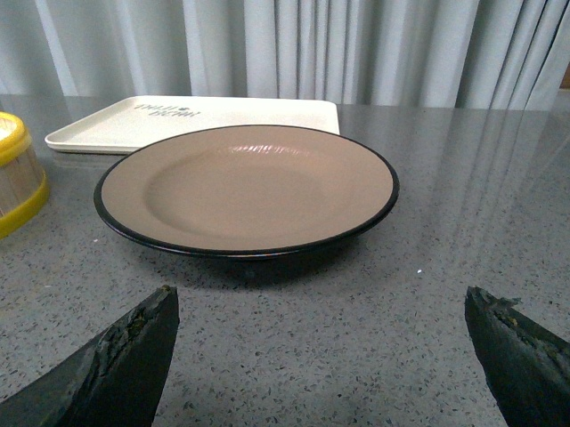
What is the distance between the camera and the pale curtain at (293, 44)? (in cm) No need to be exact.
64

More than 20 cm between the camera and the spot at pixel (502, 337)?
Nope

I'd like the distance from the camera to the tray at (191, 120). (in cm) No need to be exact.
58

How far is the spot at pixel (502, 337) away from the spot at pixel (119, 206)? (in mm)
225

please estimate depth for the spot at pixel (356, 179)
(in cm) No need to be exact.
29

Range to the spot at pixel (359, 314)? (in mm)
214

